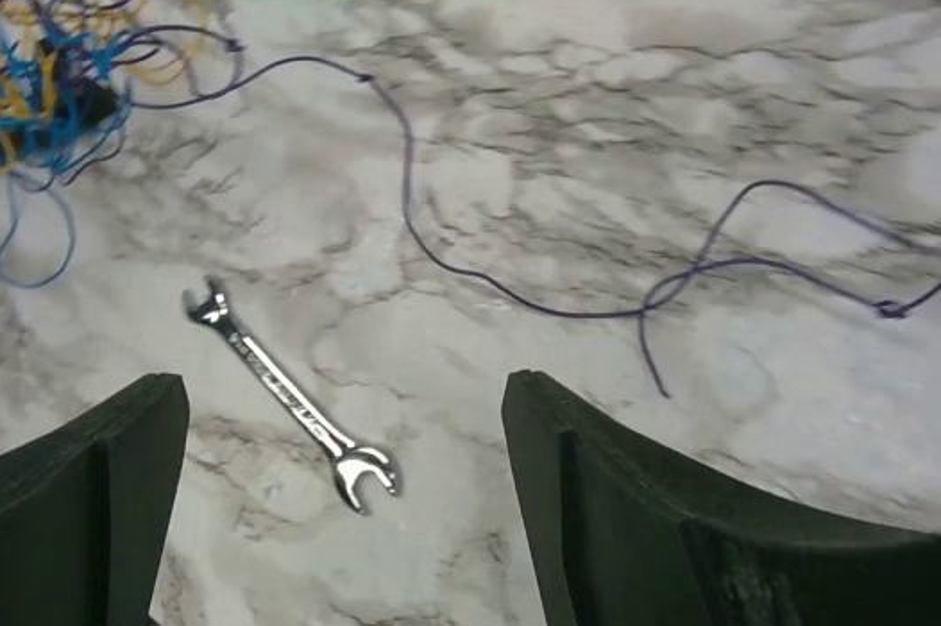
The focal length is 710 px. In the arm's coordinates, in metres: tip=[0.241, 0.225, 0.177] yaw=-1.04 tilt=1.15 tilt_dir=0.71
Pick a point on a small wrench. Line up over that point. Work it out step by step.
Small wrench: at (279, 389)
Spot straight below the gripper: (504, 424)
Gap right in the picture ≈ -0.107 m
Gap up in the picture ≈ 0.021 m
Picture right, in the arm's axes = (cos(yaw), sin(yaw)) = (cos(-1.04), sin(-1.04)) = (0.506, -0.862)
Picture up, in the arm's axes = (-sin(yaw), cos(yaw)) = (0.862, 0.506)
Move = gap right * picture right + gap up * picture up = -0.107 * (0.506, -0.862) + 0.021 * (0.862, 0.506) = (-0.036, 0.103) m
Target = tip + move = (0.241, 0.225) + (-0.036, 0.103) = (0.205, 0.328) m
Length of the move = sqrt((-0.036)^2 + 0.103^2) = 0.109 m
Lined up already (within 0.02 m)? 0.109 >= 0.02, so no
